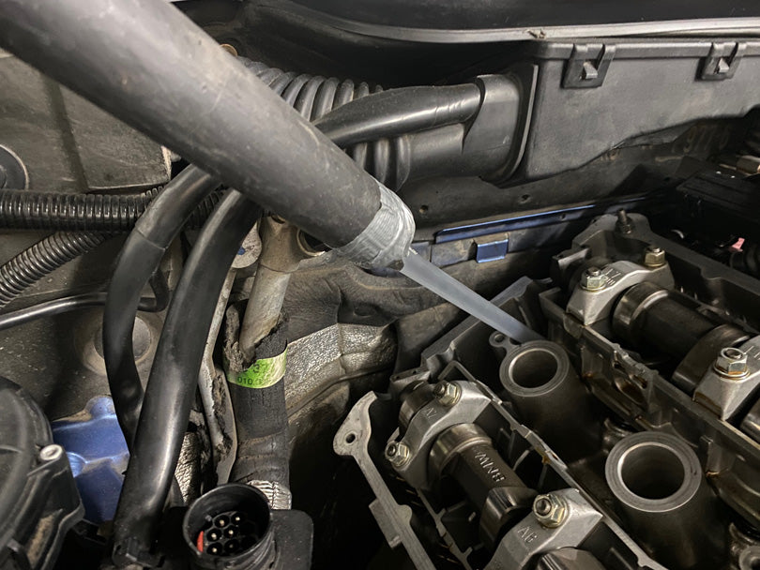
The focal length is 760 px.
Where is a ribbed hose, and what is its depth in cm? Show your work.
Pixel: (329, 99)
Edge pixels: (241, 58), (408, 171)
Size in the image = √((408 - 241)² + (171 - 58)²) = 202 px
Actual size ≈ 10.1 cm
Depth = focal length · actual size / size in the image = 760 · 10.1 / 202 = 38.0 cm
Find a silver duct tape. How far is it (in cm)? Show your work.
Pixel: (383, 234)
Edge pixels: (361, 264), (404, 203)
Size in the image = √((404 - 361)² + (264 - 203)²) = 75 px
Actual size ≈ 3.0 cm
Depth = focal length · actual size / size in the image = 760 · 3.0 / 75 = 30.4 cm
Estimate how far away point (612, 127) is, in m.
0.40
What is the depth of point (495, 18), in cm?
38.7
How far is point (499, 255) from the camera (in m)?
0.53
